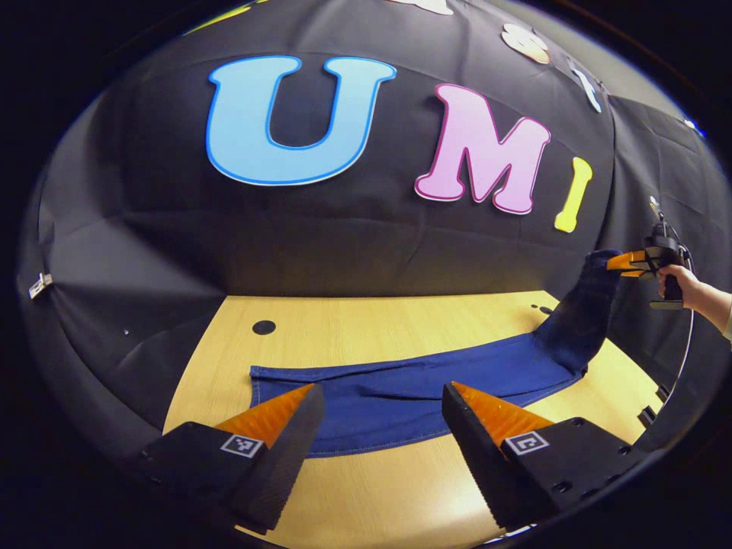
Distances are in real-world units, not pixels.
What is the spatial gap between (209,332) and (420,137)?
62.2 cm

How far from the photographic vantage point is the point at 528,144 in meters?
0.407

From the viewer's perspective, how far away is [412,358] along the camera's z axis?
1.447 ft

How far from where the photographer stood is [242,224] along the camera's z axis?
17.31 inches

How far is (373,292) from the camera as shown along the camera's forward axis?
2.005 feet

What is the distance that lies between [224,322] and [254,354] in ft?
0.454

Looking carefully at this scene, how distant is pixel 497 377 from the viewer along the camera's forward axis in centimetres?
39.3

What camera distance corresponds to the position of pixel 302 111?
313mm

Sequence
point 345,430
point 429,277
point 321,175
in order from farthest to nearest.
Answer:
1. point 429,277
2. point 321,175
3. point 345,430

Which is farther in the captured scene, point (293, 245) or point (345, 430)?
point (293, 245)

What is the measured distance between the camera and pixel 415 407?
33.6cm

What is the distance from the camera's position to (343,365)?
0.415 m

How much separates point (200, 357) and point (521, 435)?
510 millimetres

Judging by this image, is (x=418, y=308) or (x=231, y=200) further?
(x=418, y=308)

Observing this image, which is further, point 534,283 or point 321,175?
point 534,283

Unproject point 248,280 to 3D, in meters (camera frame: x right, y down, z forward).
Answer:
(-0.279, 0.014, 0.530)

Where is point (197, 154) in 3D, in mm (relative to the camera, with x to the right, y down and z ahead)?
(-320, -256, 322)

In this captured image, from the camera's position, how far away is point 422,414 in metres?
0.322

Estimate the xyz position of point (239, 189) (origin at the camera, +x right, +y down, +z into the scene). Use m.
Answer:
(-0.239, -0.181, 0.390)

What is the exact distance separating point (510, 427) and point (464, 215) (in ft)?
1.697

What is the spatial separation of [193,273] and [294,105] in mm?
461

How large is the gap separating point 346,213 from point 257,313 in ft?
1.079

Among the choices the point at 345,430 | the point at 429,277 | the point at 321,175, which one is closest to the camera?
the point at 345,430
